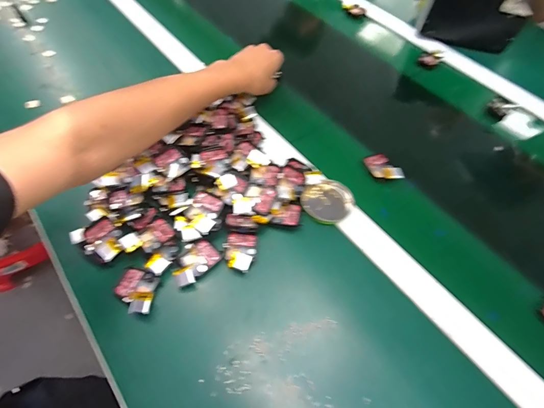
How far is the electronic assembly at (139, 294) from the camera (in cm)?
34.5
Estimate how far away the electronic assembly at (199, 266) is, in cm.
37.0
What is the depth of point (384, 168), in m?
0.455
